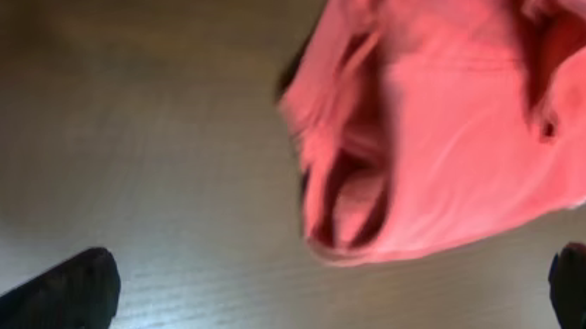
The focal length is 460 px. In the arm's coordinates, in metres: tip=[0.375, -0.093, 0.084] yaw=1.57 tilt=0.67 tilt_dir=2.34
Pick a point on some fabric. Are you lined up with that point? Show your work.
Fabric: at (540, 69)
Spot straight below the gripper: (211, 191)
Gap right in the picture ≈ 0.148 m
Gap up in the picture ≈ 0.052 m
Picture right, in the arm's axes = (cos(yaw), sin(yaw)) = (cos(1.57), sin(1.57)) = (0.001, 1.000)
Picture up, in the arm's axes = (-sin(yaw), cos(yaw)) = (-1.000, 0.001)
Move = gap right · picture right + gap up · picture up = 0.148 · (0.001, 1.000) + 0.052 · (-1.000, 0.001) = (-0.052, 0.148) m
Goal = tip + move = (0.375, -0.093) + (-0.052, 0.148) = (0.323, 0.055) m
Length of the move = √((-0.052)² + 0.148²) = 0.157 m
Lined up (within 0.02 m)? 0.157 ≥ 0.02, so no
